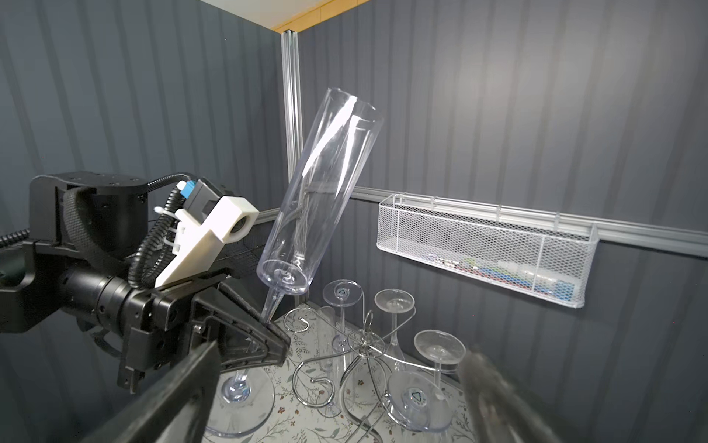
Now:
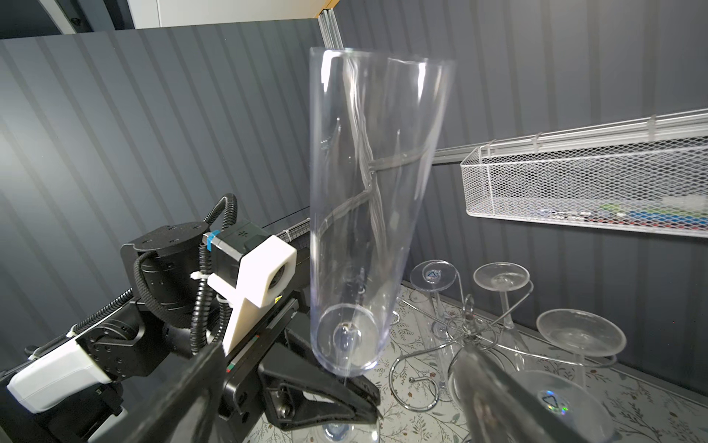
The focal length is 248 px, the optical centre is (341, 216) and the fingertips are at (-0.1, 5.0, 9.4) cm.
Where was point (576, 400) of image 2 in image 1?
[432, 395]
